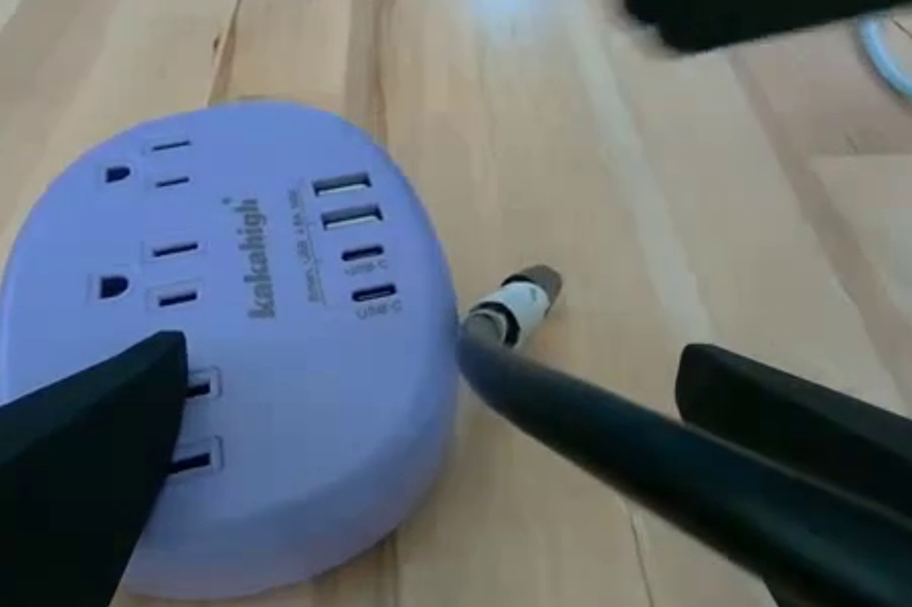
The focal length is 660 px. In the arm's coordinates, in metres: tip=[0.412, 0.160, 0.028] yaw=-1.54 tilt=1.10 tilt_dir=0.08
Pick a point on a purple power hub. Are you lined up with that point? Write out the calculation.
Purple power hub: at (255, 361)
Going straight down, the gripper lands at: (439, 390)
Error right in the image ≈ -0.032 m
Error up in the image ≈ 0.005 m
Image right, in the arm's axes = (cos(yaw), sin(yaw)) = (cos(-1.54), sin(-1.54)) = (0.031, -1.000)
Image up, in the arm's axes = (-sin(yaw), cos(yaw)) = (1.000, 0.031)
Move = error right · image right + error up · image up = -0.032 · (0.031, -1.000) + 0.005 · (1.000, 0.031) = (0.004, 0.032) m
Goal = tip + move = (0.412, 0.160) + (0.004, 0.032) = (0.416, 0.192) m
Length of the move = √(0.004² + 0.032²) = 0.032 m
Lined up (within 0.02 m)? 0.032 ≥ 0.02, so no
